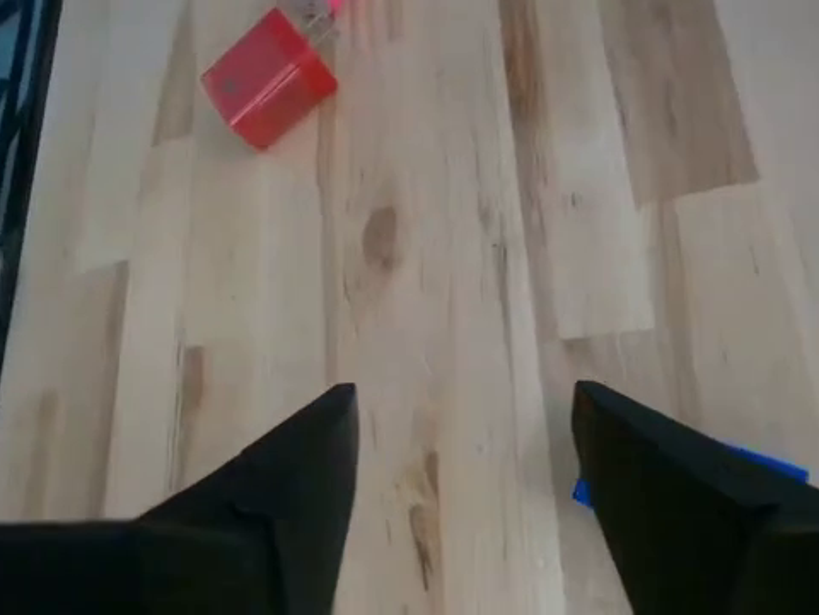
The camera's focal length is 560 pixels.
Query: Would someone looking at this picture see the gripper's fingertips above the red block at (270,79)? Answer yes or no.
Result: no
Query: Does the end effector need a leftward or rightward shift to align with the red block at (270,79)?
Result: left
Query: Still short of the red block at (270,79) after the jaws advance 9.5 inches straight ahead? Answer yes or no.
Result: no
